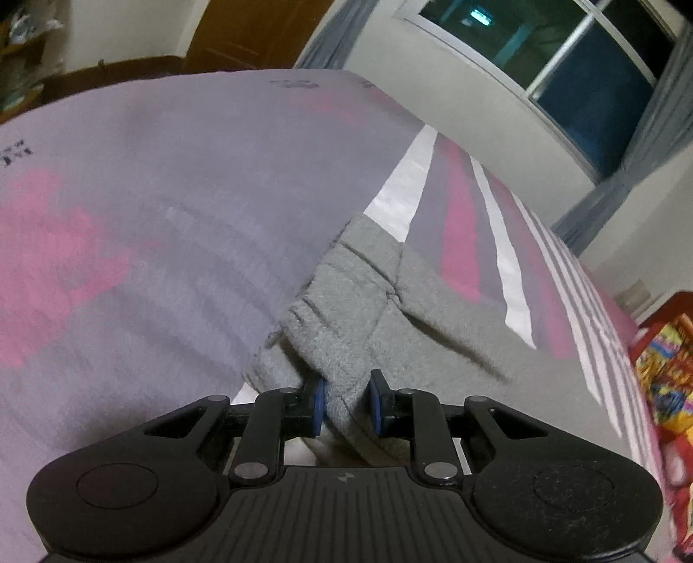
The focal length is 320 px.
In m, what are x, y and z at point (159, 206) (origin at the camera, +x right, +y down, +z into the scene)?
(-0.111, -0.056, 0.163)

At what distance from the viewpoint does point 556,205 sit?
1696 mm

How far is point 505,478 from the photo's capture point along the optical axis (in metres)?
0.053

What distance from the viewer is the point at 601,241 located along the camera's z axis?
5.632 ft

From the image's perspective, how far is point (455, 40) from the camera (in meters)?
1.270

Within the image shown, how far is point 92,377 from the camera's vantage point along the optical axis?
0.099m

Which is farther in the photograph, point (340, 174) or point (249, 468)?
point (340, 174)

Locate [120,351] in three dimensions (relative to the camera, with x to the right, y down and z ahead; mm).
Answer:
(-99, 23, 114)

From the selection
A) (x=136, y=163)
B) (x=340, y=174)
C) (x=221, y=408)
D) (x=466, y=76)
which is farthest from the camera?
(x=466, y=76)

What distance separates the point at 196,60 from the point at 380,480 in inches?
91.32

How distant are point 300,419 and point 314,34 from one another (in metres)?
1.901

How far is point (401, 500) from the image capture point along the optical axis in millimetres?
52

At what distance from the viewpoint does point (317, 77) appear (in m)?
0.576

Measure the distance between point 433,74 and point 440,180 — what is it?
1443 mm

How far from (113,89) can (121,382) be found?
0.938 feet

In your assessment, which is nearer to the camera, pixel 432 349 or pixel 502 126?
pixel 432 349

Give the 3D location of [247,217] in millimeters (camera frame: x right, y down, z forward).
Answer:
(-63, -52, 194)

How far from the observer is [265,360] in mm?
144

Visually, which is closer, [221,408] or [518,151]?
[221,408]

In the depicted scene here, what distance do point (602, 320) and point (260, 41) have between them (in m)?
2.105

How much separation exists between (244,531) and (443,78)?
196.2 cm

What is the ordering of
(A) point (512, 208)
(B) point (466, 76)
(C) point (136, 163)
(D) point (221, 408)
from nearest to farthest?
(D) point (221, 408), (C) point (136, 163), (A) point (512, 208), (B) point (466, 76)

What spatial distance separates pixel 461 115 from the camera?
5.023 feet
